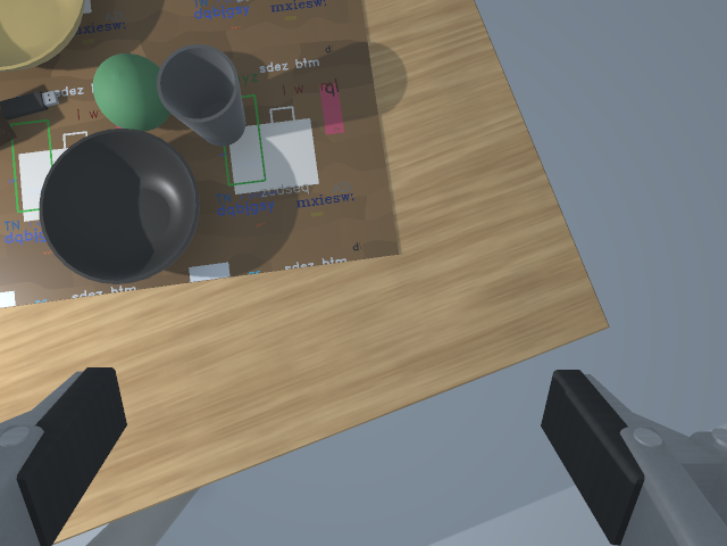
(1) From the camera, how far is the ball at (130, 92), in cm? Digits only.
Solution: 37.2
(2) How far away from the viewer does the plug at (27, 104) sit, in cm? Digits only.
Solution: 42.0
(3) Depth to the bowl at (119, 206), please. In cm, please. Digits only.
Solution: 42.2
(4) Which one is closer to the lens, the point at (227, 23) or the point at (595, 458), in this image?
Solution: point at (595, 458)
